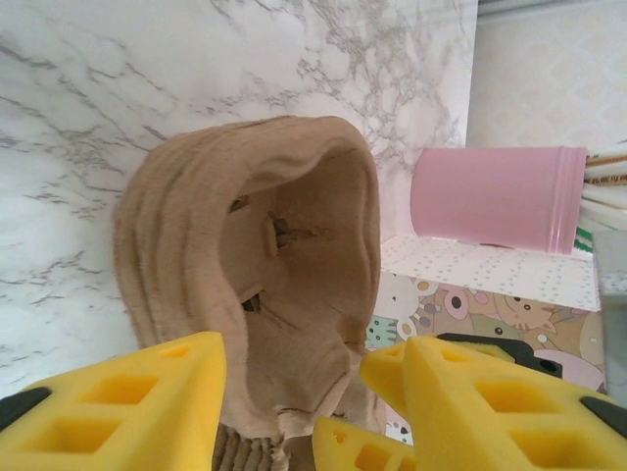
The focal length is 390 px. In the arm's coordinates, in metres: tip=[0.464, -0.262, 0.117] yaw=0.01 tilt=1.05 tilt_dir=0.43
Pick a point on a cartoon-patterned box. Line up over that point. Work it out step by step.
Cartoon-patterned box: pixel (414, 306)
Going straight down, the gripper lands at: (229, 327)
Gap right in the picture ≈ 0.195 m
Gap up in the picture ≈ -0.053 m (measured in the arm's xy plane; from this camera angle, the point appears above the landing spot)
Picture right, in the arm's axes = (cos(yaw), sin(yaw)) = (cos(0.01), sin(0.01)) = (1.000, 0.010)
Picture up, in the arm's axes = (-sin(yaw), cos(yaw)) = (-0.010, 1.000)
Move = gap right * picture right + gap up * picture up = 0.195 * (1.000, 0.010) + (-0.053) * (-0.010, 1.000) = (0.196, -0.051) m
Goal = tip + move = (0.464, -0.262) + (0.196, -0.051) = (0.660, -0.313) m
Length of the move = sqrt(0.196^2 + (-0.051)^2) = 0.203 m
Lined up already (within 0.02 m)? 0.203 >= 0.02, so no
